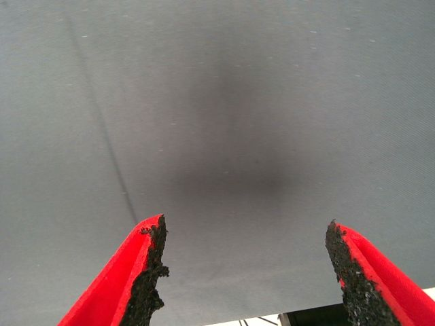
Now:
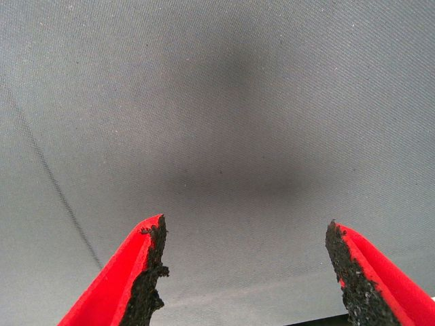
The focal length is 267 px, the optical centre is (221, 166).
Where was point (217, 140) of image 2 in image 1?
[256, 133]
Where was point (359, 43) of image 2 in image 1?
[376, 55]
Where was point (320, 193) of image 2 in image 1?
[340, 183]
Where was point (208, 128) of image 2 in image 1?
[249, 123]
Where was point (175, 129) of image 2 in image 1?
[222, 123]
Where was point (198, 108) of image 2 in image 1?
[242, 106]
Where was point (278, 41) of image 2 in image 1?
[311, 52]
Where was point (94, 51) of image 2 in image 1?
[163, 58]
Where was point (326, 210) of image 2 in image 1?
[345, 199]
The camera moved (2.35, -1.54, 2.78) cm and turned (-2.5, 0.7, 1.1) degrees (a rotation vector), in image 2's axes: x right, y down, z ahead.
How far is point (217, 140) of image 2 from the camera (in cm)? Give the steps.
Match in image 1: (256, 133)
Lens distortion: small
Corrected for the turn = (256, 133) rotated by (2.5, -0.7, -1.1) degrees = (252, 121)
Parallax in x = 252 - 217 = 35 px
Pixels from centre = 252 - 221 = 31 px
Depth = (focal length * move right - pixels from centre * move ahead) / parallax = (267 * 2.35 - 31 * 2.78) / 35 = (627.45 - 86.18) / 35 = 541.27 / 35 = 15.5 cm
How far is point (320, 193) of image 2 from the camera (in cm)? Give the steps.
Match in image 1: (340, 183)
Lens distortion: small
Corrected for the turn = (340, 183) rotated by (2.5, -0.7, -1.1) degrees = (336, 169)
Parallax in y = 169 - 193 = -24 px
Pixels from centre = 169 - 166 = 3 px
Depth = (focal length * move down - pixels from centre * move ahead) / parallax = (267 * (-1.54) - 3 * 2.78) / (-24) = (-411.18 - 8.34) / (-24) = -419.52 / (-24) = 17.5 cm
